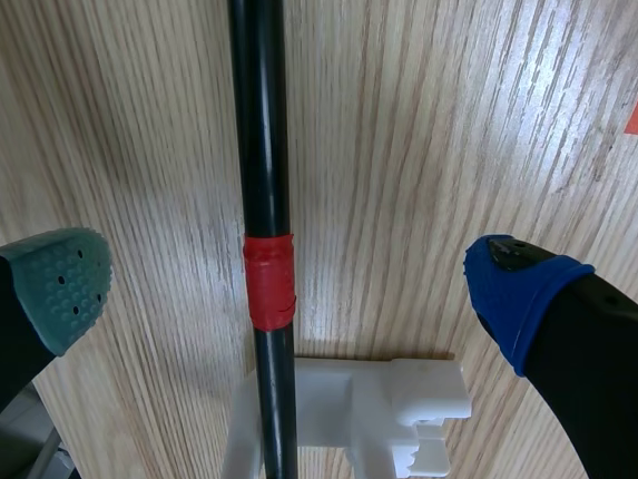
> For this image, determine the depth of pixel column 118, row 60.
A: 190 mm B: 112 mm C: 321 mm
B
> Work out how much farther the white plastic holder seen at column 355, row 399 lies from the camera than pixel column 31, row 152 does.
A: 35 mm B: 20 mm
A
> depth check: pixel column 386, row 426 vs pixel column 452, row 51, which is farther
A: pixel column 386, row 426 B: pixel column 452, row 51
A
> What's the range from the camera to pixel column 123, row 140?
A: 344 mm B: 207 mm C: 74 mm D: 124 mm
D
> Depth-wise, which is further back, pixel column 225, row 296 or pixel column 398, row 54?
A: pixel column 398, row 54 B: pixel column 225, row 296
B
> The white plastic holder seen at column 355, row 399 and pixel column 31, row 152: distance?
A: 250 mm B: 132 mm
B
